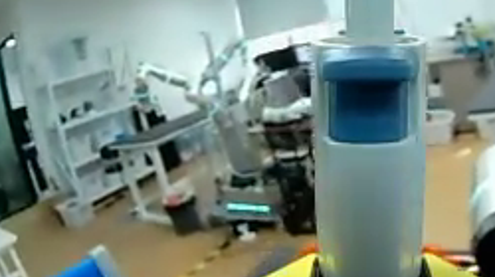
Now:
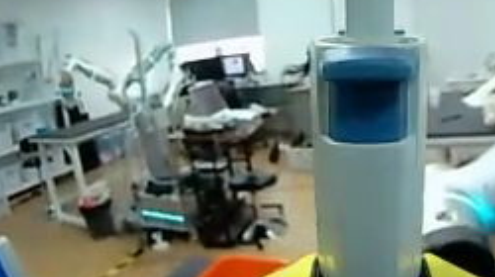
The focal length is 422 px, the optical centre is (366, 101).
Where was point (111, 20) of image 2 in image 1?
[180, 23]
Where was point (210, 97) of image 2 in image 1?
[286, 88]
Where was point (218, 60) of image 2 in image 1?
[291, 49]
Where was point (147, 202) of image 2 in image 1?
[232, 196]
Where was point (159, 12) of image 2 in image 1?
[227, 10]
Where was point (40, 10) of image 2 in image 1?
[107, 22]
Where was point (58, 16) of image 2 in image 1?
[126, 25]
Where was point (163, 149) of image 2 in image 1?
[243, 143]
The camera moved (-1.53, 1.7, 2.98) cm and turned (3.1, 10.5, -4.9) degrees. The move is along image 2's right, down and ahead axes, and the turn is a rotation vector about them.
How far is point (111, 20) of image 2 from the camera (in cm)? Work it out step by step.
Match in image 1: (180, 23)
Lens distortion: too large to triangulate
Estimated depth ≈ 491.4 cm
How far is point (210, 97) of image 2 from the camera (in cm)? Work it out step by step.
Match in image 1: (286, 88)
Lens distortion: too large to triangulate
Estimated depth ≈ 264.8 cm
